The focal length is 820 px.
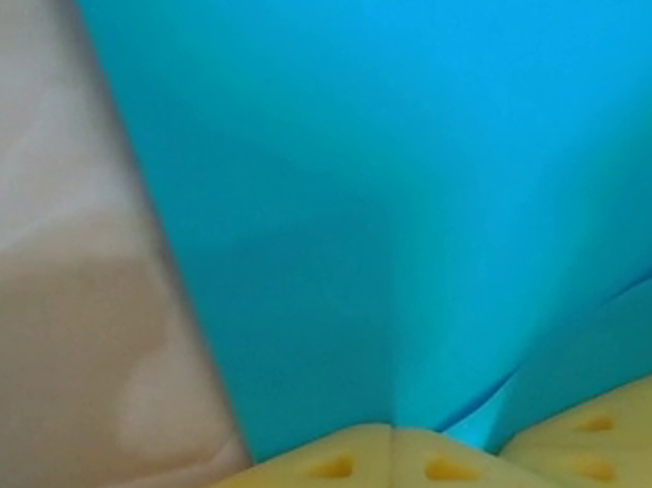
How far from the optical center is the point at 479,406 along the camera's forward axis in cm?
10.1

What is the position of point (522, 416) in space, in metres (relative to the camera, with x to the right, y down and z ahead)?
(0.025, 0.022, 0.104)

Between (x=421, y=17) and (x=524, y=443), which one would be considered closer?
(x=421, y=17)

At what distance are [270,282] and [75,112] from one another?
0.024 metres

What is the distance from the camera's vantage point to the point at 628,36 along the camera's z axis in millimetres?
89

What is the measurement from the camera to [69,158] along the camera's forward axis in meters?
0.063

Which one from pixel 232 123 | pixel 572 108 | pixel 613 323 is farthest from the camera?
pixel 613 323

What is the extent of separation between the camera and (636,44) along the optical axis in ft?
0.296

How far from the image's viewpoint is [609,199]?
0.099m

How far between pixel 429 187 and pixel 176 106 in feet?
0.094

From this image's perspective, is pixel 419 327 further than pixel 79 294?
Yes

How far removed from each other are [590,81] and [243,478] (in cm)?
5.6

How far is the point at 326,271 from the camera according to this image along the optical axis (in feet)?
0.261

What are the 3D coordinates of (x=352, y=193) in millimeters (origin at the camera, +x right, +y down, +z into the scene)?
(3, -5, 77)

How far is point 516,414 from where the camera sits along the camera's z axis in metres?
0.103

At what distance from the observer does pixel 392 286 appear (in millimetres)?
85

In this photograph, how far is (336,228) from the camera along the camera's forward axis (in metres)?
0.078

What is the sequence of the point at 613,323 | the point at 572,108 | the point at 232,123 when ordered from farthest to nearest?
the point at 613,323 > the point at 572,108 > the point at 232,123

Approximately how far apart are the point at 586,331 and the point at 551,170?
0.090 feet

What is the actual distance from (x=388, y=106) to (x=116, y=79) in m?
0.026

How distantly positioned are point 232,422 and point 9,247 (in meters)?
0.030

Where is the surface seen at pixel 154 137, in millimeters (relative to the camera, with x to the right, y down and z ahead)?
(-13, -8, 65)

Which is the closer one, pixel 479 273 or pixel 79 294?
pixel 79 294
